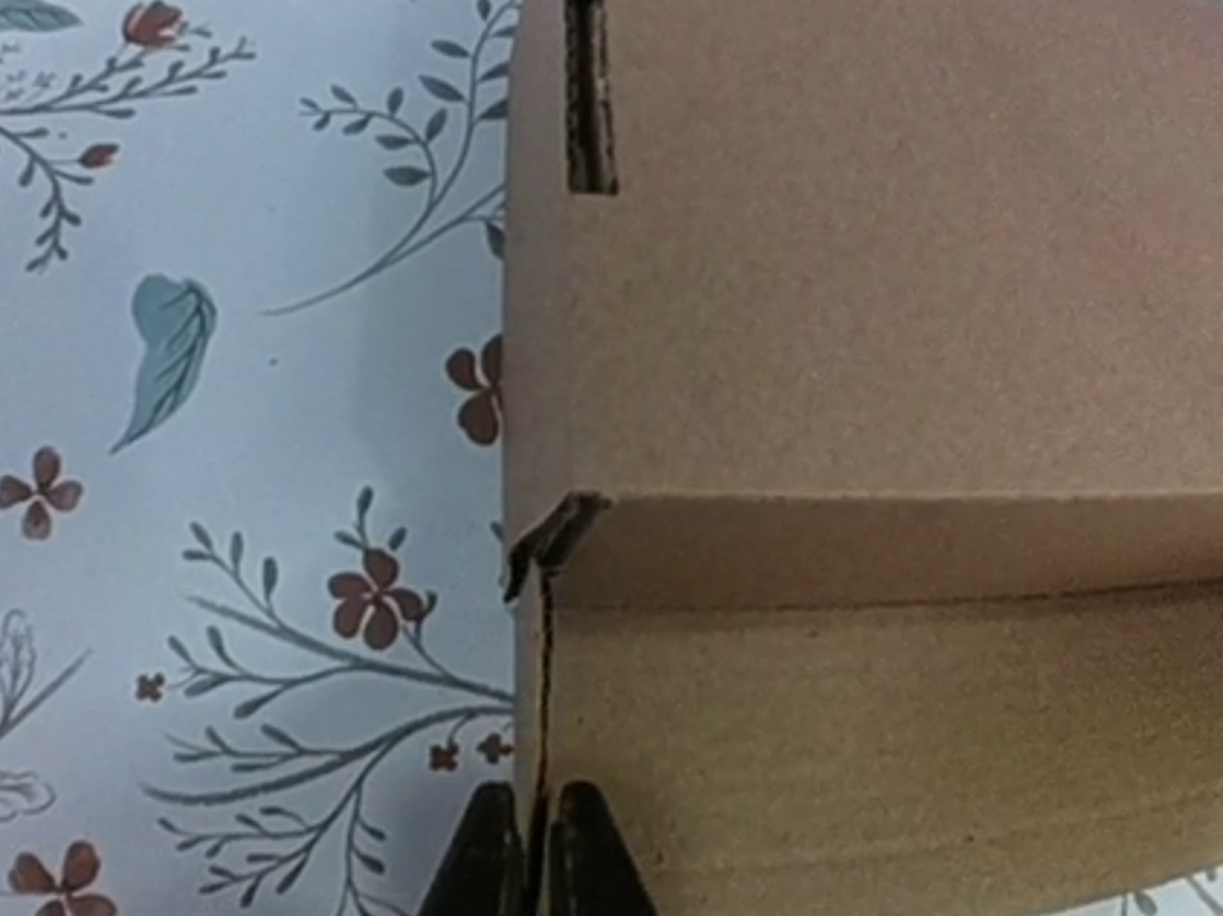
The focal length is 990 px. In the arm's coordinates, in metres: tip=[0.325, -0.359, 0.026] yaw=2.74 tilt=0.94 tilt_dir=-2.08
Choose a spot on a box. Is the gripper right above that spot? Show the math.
Box: at (981, 404)
Spot straight below the gripper: (510, 825)
Offset right in the picture ≈ 0.041 m
Offset up in the picture ≈ 0.039 m
Picture right, in the arm's axes = (cos(yaw), sin(yaw)) = (cos(2.74), sin(2.74)) = (-0.920, 0.391)
Picture up, in the arm's axes = (-sin(yaw), cos(yaw)) = (-0.391, -0.920)
Move = offset right · picture right + offset up · picture up = 0.041 · (-0.920, 0.391) + 0.039 · (-0.391, -0.920) = (-0.053, -0.020) m
Goal = tip + move = (0.325, -0.359) + (-0.053, -0.020) = (0.272, -0.379) m
Distance to move = √((-0.053)² + (-0.020)²) = 0.057 m
Lined up (within 0.02 m)? 0.057 ≥ 0.02, so no
